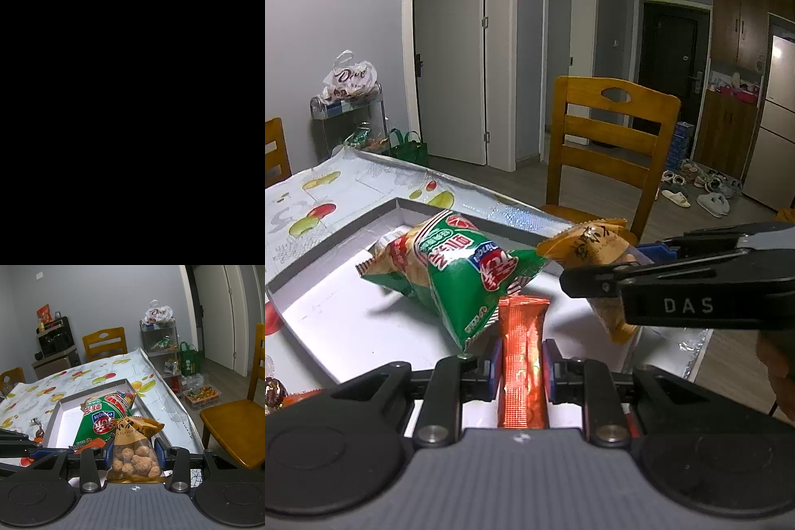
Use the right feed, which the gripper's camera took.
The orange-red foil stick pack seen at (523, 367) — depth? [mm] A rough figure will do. It's about 132 mm away.
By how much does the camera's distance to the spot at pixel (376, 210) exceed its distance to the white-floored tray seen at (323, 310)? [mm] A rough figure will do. It's 84 mm farther away.
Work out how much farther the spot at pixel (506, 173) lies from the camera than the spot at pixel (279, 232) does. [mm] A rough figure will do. Looks like 2076 mm.
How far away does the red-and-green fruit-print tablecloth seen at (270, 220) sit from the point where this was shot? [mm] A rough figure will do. It's roughly 375 mm from the lens.
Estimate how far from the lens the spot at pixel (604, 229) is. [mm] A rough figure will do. 186 mm.
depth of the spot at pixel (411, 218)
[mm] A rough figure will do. The spot at pixel (411, 218) sits about 338 mm away.
